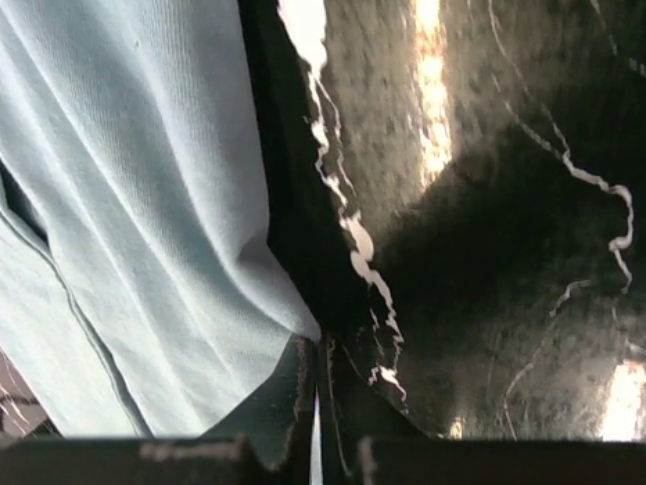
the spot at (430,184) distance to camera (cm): 11.1
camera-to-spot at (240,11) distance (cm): 11.3
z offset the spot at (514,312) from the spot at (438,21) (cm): 2.4
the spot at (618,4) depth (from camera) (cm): 7.9
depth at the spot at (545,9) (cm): 8.4
